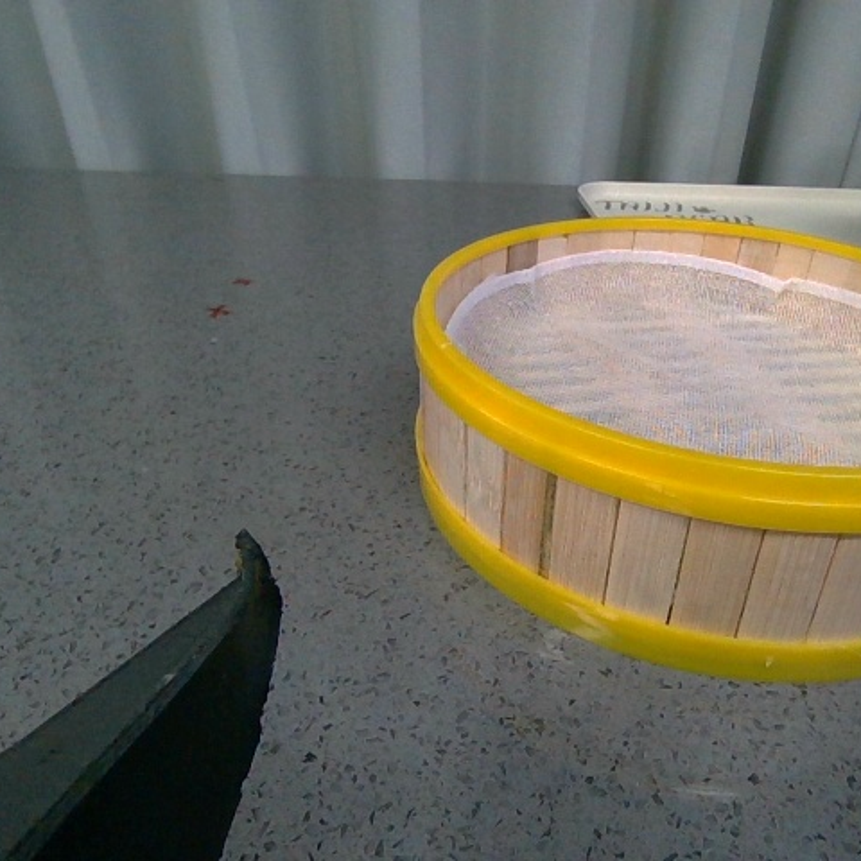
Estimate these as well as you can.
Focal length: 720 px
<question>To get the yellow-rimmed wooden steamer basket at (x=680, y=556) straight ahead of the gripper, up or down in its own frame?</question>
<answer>down</answer>
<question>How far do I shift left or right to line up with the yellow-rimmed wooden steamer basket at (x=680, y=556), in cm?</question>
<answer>right: 3.5</answer>
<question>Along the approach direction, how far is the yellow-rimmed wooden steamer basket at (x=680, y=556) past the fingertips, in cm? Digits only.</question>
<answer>6.4</answer>
